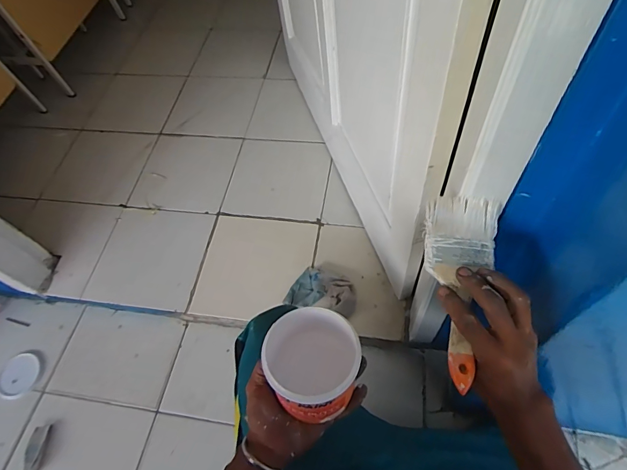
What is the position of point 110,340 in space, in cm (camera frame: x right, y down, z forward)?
(-55.3, 28.7, 107.6)

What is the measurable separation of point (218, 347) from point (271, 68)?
3.439ft

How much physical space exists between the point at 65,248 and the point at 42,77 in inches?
34.21

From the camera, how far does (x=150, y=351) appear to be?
3.389ft

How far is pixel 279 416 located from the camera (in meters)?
0.494

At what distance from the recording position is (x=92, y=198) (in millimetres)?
1305

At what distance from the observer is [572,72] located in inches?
11.60

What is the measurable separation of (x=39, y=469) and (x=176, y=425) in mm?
332

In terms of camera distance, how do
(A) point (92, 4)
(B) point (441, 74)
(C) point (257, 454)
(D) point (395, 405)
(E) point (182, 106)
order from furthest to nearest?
(A) point (92, 4) → (E) point (182, 106) → (D) point (395, 405) → (C) point (257, 454) → (B) point (441, 74)

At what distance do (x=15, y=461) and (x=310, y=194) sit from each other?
99.7 centimetres

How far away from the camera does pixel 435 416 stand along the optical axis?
86.9 cm

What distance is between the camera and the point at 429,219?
458 mm

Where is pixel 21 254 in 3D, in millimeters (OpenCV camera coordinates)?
(-815, 55, 1107)

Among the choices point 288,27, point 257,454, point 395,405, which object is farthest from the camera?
point 288,27

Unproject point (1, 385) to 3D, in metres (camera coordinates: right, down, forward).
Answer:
(-0.835, 0.404, 1.063)

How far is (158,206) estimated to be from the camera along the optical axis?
1.223 meters

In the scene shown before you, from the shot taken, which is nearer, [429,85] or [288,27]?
[429,85]

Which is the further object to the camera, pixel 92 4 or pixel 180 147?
pixel 92 4

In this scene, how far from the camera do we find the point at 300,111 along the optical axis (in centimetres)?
136.8

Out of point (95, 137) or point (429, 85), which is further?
point (95, 137)

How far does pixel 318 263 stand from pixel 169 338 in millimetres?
439

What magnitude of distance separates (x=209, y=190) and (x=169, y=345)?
475mm

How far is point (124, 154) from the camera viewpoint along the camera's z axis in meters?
1.364
